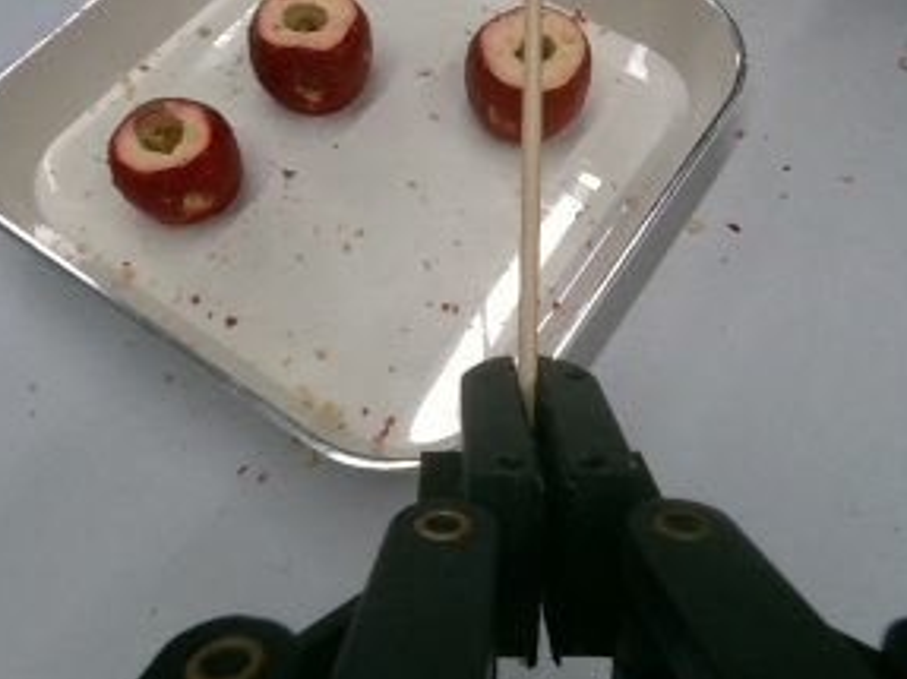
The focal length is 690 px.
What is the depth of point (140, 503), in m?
0.144
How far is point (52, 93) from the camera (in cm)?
17.3
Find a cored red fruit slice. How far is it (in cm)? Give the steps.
Pixel: (175, 159)
Edge pixels: (109, 161), (241, 161)
Apparent span = 241 - 109 = 132 px
True span ≈ 2.9 cm
Depth = focal length * true span / apparent span = 690 * 2.9 / 132 = 15.2 cm
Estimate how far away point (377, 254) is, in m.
0.163
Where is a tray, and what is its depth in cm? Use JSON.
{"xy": [333, 295], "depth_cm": 15.9}
